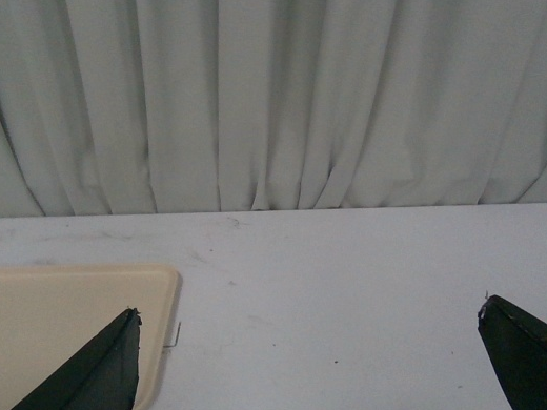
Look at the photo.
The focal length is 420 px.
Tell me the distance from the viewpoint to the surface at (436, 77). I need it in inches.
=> 21.8
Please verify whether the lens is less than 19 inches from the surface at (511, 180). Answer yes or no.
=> no
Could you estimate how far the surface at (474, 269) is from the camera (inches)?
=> 21.5
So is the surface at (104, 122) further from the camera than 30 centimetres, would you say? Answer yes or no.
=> yes
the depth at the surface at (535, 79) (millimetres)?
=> 570
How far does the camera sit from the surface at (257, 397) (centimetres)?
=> 37.8
